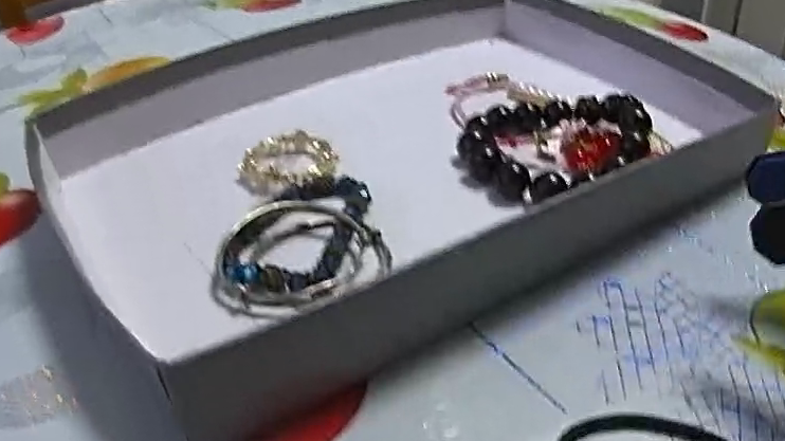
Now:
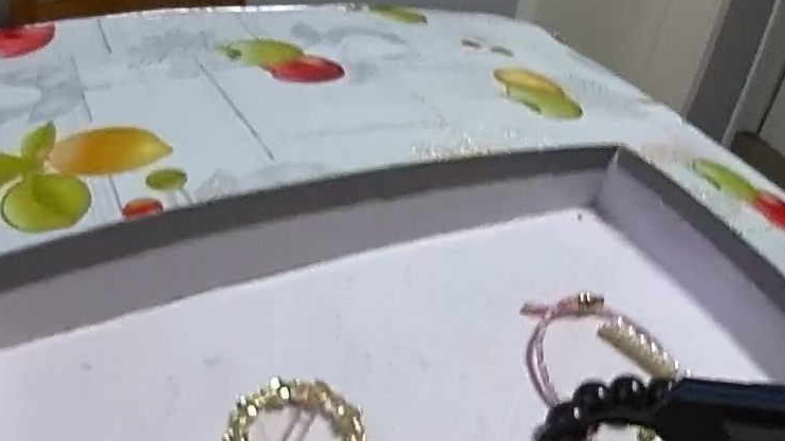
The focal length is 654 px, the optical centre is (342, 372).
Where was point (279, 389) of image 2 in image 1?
[274, 143]
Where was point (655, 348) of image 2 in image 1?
[548, 93]
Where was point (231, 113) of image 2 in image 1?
[217, 36]
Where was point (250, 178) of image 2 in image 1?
hidden
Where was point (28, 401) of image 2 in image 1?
[101, 188]
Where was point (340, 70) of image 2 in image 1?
out of view
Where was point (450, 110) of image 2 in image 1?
hidden
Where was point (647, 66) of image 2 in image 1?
out of view
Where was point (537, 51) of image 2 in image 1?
out of view
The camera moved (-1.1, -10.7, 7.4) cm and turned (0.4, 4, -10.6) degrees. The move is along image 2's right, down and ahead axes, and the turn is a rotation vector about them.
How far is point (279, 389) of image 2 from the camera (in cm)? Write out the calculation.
Same point in image 1: (274, 143)
Lens distortion: too large to triangulate
Depth ≈ 19.2 cm
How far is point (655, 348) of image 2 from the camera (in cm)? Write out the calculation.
Same point in image 1: (548, 93)
Lens distortion: too large to triangulate
Depth ≈ 23.2 cm
